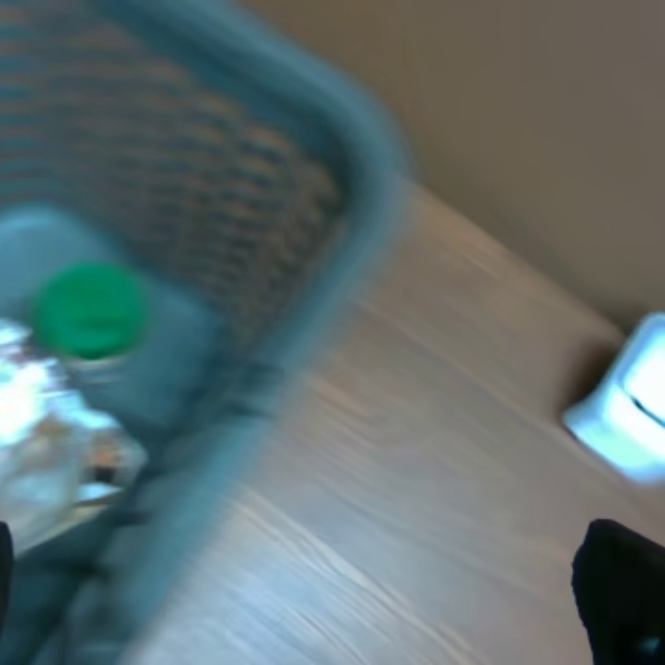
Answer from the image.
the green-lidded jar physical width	7.2 cm
